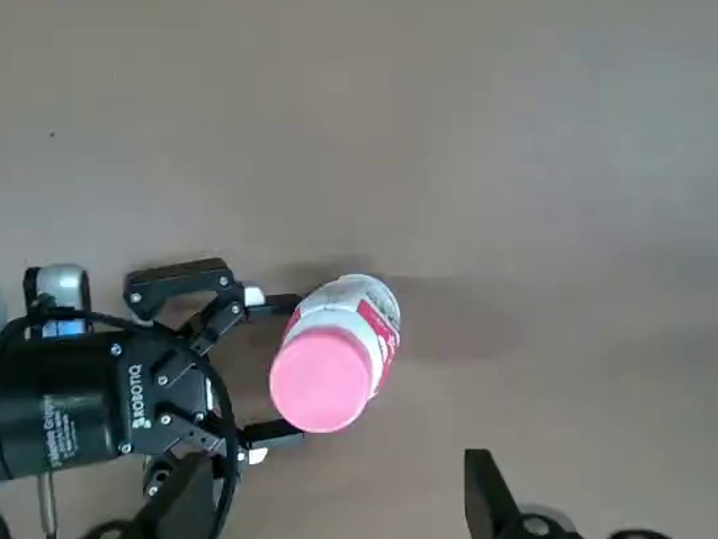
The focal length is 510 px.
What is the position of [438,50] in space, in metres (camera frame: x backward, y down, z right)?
(-0.378, -0.162, 0.059)

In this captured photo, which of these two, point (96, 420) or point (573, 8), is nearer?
point (96, 420)

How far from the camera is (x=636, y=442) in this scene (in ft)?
1.251

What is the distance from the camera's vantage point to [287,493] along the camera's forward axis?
1.324 ft

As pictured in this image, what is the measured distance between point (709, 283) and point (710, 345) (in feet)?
0.154

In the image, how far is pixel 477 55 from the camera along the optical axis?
1.235 ft

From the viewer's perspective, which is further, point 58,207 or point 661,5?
point 58,207

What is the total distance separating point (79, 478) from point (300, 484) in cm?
18.4

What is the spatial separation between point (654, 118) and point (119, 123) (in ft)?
1.327

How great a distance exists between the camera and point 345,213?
0.389m

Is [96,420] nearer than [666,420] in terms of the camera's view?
Yes

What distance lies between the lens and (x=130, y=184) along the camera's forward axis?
15.80 inches

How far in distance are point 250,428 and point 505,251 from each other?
0.725ft

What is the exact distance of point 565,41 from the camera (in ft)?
1.218

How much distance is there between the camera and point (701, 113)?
0.366 meters

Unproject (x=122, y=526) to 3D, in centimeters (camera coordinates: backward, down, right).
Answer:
(-10.3, 5.3, -4.8)

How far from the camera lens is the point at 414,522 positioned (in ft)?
1.304

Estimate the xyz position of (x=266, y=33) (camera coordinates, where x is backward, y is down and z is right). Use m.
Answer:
(-0.387, -0.178, -0.070)

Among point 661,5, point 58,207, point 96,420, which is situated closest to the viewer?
point 96,420

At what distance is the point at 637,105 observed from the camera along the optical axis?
369mm

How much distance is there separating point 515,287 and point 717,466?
20.9cm

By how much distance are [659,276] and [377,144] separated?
234 mm

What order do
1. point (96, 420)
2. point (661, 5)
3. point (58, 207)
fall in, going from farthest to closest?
point (58, 207) > point (661, 5) > point (96, 420)
